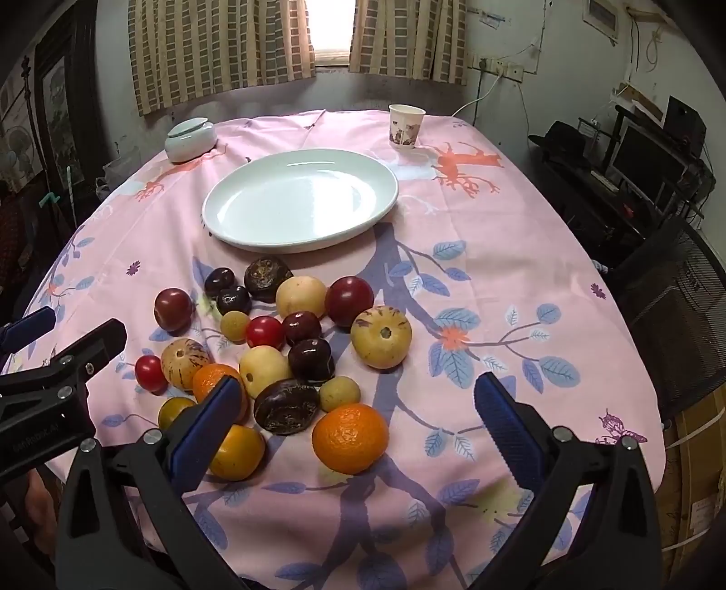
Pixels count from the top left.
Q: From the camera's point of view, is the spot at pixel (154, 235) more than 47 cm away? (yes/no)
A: no
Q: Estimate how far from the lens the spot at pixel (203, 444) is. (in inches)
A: 2.8
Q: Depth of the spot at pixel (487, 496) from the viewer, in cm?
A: 12.6
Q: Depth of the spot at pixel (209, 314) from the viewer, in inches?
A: 9.1
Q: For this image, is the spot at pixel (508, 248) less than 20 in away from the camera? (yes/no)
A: yes
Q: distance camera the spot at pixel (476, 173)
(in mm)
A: 414
